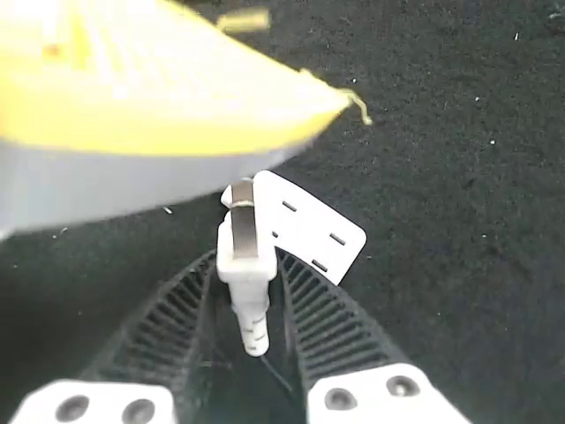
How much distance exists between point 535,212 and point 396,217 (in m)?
0.07

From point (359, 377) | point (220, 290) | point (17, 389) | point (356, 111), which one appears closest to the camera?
point (359, 377)

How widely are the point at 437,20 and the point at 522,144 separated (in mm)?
74

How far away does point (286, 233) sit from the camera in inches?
5.87

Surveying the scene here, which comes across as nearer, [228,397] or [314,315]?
[314,315]

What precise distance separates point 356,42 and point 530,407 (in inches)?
6.92

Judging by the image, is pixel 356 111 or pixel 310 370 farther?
pixel 356 111

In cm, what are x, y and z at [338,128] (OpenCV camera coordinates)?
(2.8, -3.5, 18.2)

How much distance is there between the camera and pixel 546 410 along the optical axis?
0.531 ft

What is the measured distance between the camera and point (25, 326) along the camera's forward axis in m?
0.15

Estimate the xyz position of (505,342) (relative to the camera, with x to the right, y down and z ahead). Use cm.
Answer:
(9.5, 5.7, 16.7)

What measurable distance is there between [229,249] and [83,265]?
7.8 cm

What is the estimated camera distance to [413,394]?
0.08 metres

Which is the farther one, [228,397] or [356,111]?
[356,111]

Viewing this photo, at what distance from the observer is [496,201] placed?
0.18 m

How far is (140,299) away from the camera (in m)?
0.16

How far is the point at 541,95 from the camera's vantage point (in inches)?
7.78

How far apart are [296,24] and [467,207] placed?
11.7 centimetres

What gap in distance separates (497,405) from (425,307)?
4.6 cm

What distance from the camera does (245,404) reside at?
0.15m

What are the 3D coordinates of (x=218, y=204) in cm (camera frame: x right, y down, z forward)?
(-2.5, -0.1, 16.8)

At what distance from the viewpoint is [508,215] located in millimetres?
181

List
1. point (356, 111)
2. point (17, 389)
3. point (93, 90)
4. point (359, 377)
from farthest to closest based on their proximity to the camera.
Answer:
point (356, 111), point (17, 389), point (359, 377), point (93, 90)
